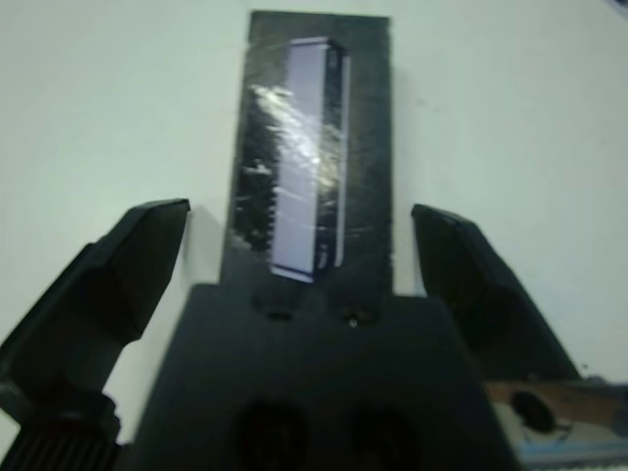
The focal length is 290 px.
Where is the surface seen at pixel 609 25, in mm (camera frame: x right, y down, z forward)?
(159, -108, 134)

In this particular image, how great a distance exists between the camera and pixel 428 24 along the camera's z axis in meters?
0.134

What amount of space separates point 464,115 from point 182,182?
0.409 ft

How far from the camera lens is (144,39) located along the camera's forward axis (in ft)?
0.437

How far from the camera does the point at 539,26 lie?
134 mm

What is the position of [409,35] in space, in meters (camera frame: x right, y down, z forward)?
(0.052, -0.093, 0.133)

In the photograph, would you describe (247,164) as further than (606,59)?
No

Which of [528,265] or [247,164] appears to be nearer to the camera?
[247,164]

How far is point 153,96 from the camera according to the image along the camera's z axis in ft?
0.420

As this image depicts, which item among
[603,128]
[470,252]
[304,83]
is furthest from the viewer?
[603,128]

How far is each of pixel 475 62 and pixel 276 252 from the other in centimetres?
12.9

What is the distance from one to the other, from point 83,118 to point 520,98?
0.193 metres

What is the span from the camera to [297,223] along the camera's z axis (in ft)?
0.284

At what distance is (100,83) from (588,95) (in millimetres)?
221

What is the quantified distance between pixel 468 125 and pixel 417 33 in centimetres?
5.0

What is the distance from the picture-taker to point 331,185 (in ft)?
0.293

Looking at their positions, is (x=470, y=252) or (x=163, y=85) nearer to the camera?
(x=470, y=252)

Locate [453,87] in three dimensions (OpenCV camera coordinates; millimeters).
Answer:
(70, -66, 128)

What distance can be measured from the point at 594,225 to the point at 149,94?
7.75 inches

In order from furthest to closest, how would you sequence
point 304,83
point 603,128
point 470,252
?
1. point 603,128
2. point 304,83
3. point 470,252

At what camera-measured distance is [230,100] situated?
0.127m

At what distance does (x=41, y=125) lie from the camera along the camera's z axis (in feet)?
0.413

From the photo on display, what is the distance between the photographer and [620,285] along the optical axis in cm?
11.2
